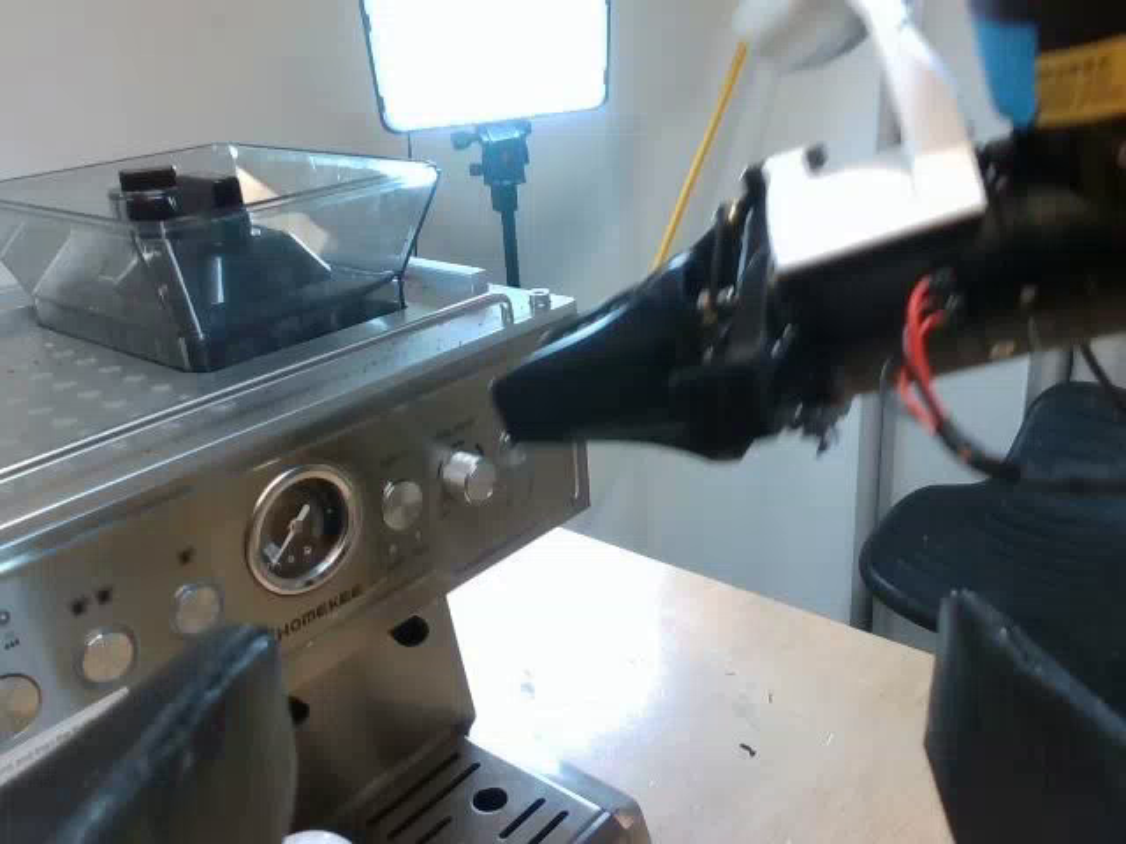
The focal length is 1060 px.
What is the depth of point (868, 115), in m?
1.22
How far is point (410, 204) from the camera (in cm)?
43.2
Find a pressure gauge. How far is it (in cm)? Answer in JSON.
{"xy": [307, 514], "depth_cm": 36.3}
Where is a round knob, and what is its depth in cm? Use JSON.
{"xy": [467, 473], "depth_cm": 40.8}
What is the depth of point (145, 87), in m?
1.14
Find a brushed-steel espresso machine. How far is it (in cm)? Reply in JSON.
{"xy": [252, 431], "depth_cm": 33.9}
